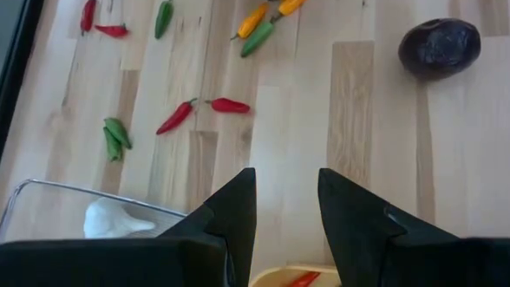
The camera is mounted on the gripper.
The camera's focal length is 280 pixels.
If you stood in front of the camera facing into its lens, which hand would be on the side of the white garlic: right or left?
right
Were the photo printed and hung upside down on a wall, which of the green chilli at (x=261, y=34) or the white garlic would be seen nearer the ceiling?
the white garlic
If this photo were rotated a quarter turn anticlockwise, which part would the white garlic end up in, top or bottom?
bottom
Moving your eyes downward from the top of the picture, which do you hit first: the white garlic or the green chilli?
the green chilli
